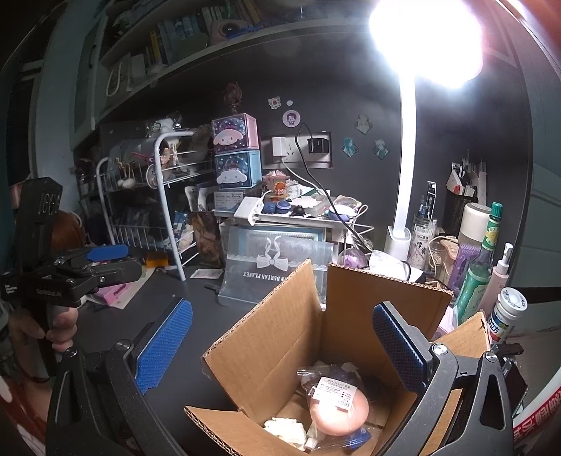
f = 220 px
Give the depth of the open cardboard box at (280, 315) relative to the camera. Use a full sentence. The open cardboard box at (280, 315) is at a depth of 18.4 cm.
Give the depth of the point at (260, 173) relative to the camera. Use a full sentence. The point at (260, 173) is at a depth of 54.5 cm.
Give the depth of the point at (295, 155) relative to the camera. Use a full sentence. The point at (295, 155) is at a depth of 56.7 cm.
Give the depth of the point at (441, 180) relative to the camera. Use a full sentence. The point at (441, 180) is at a depth of 42.9 cm.
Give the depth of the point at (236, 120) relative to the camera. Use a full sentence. The point at (236, 120) is at a depth of 43.8 cm.
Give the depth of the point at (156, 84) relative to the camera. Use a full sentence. The point at (156, 84) is at a depth of 36.4 cm.
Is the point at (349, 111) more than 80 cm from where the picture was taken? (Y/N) N
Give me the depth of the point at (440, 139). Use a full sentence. As far as I can tell, the point at (440, 139) is 39.0 cm from the camera.
